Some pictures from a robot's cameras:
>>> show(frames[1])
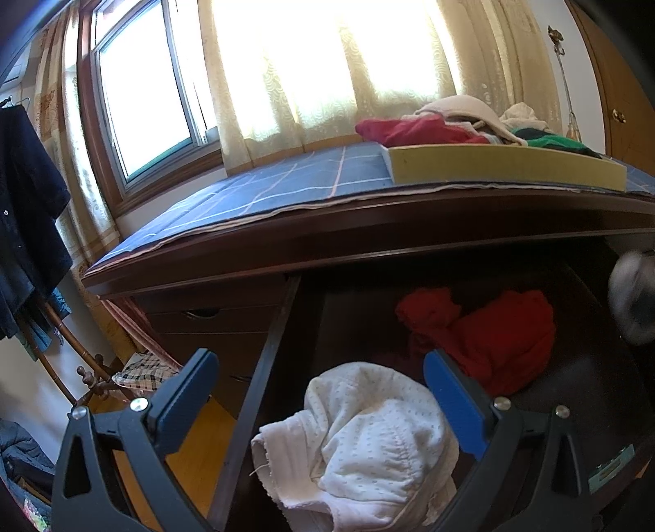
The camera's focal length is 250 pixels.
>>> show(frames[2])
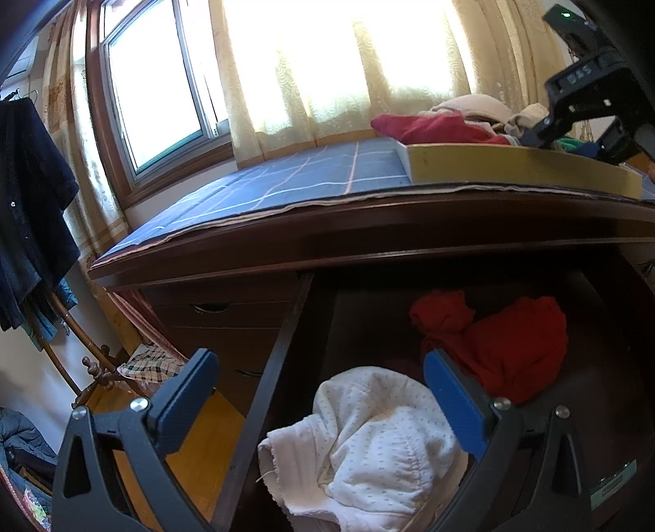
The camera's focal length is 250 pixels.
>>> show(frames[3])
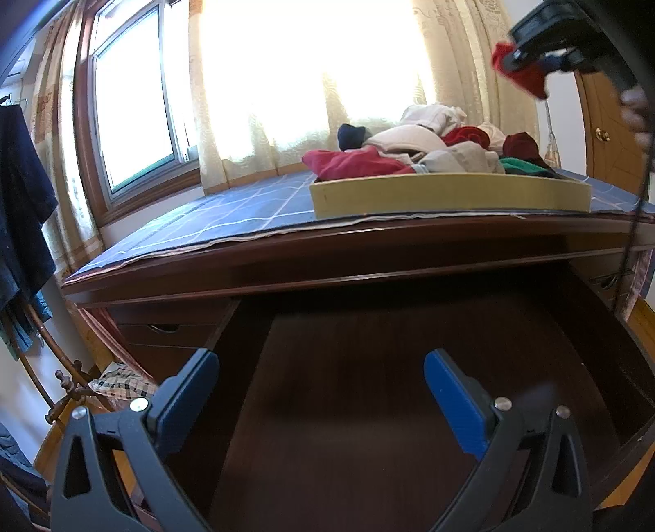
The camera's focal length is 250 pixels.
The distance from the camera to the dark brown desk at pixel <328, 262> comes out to 20.9 cm.
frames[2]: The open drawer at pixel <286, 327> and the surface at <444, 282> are 22.0 cm apart.
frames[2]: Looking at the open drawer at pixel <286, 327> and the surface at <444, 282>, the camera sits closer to the open drawer at pixel <286, 327>.
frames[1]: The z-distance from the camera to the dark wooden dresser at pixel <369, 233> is 19.4 cm.
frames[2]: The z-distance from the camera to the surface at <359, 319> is 28.4 cm.
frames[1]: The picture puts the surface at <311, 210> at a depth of 18.7 cm.
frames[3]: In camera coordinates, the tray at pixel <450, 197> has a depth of 17.3 cm.
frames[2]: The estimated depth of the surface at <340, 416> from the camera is 12.9 cm.
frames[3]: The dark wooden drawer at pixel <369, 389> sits 22.6 cm from the camera.
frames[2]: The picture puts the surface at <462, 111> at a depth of 17.4 cm.
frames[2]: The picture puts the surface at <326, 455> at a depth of 11.3 cm.
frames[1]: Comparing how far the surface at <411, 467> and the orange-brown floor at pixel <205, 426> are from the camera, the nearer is the surface at <411, 467>.
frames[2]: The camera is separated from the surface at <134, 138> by 83.1 cm.
